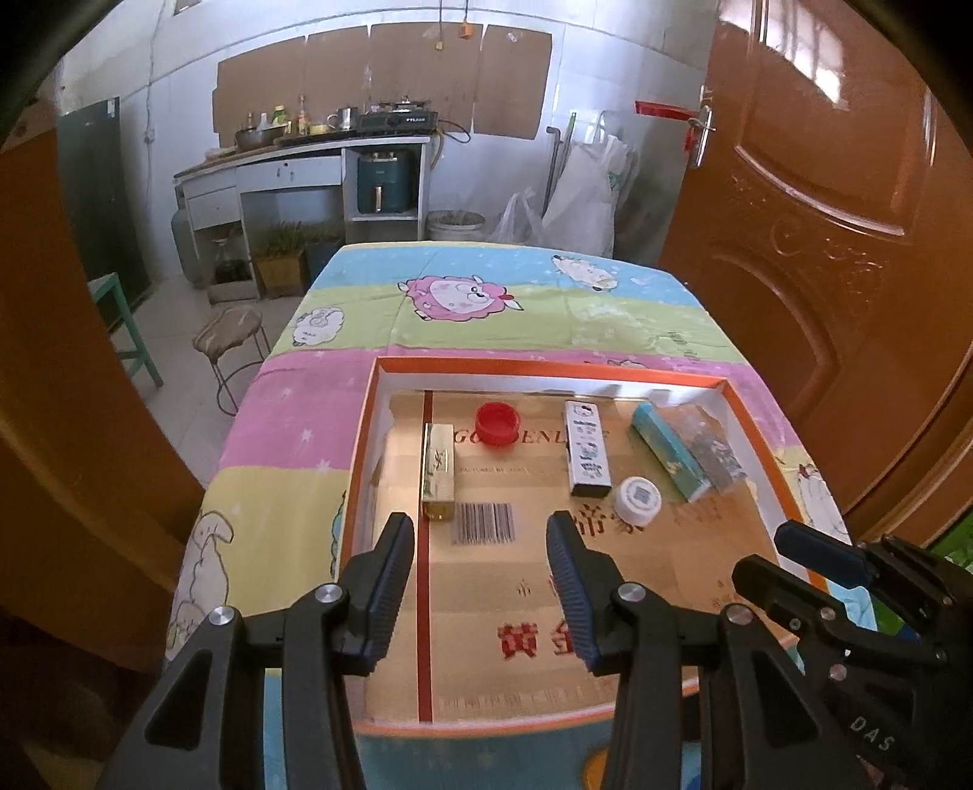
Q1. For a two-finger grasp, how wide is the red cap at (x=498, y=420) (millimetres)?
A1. 31 millimetres

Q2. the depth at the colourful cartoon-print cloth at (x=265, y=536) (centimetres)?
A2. 18.7 centimetres

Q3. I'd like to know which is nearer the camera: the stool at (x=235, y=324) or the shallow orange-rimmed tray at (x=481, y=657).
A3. the shallow orange-rimmed tray

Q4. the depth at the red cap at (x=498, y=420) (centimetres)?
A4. 25.9 centimetres

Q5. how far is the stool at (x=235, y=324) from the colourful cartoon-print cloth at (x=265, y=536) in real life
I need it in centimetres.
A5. 108.6 centimetres

